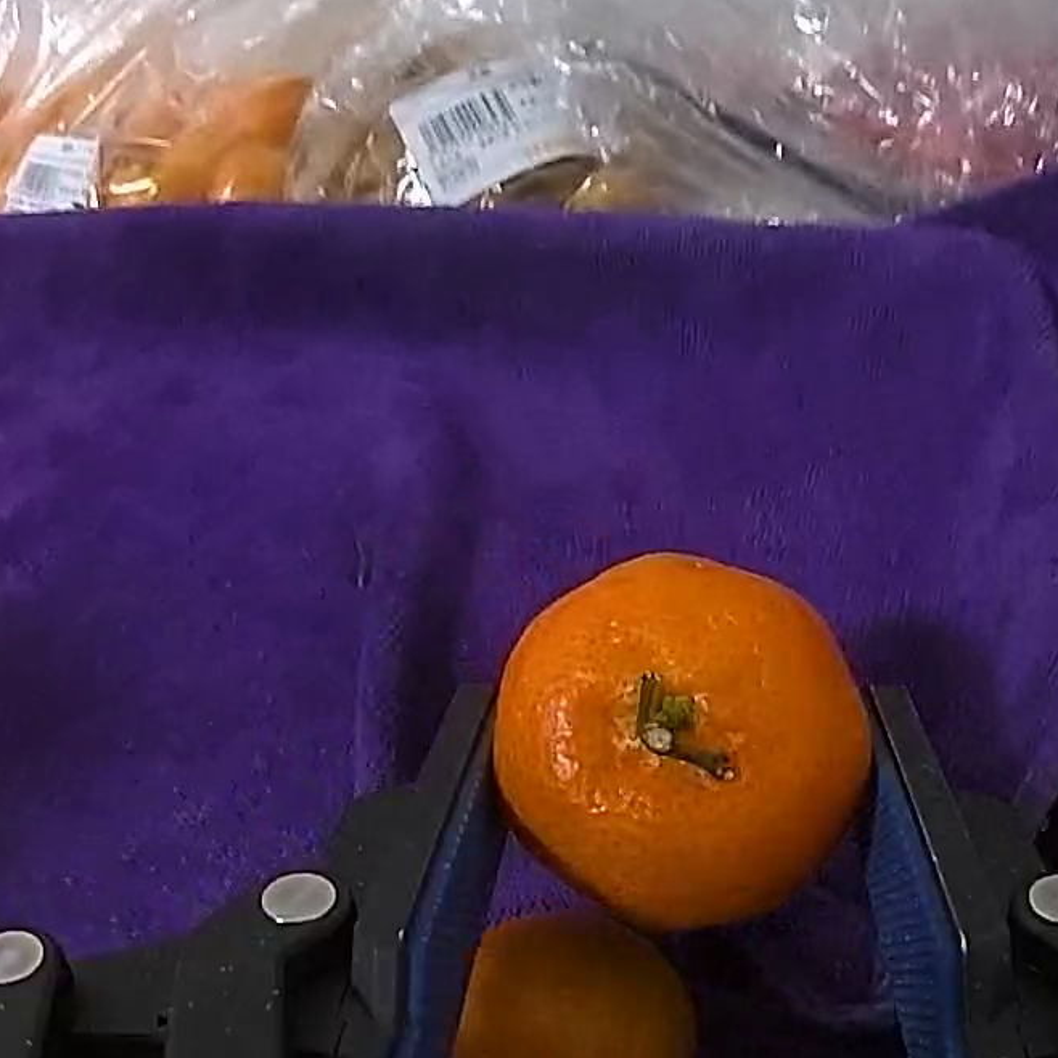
Question: Is it the purple towel or the orange seen at <676, 717> that's farther from the camera?
Answer: purple towel

Question: What width must the gripper clear to close on the orange seen at <676, 717> (mm)? Just the number.
Answer: 40

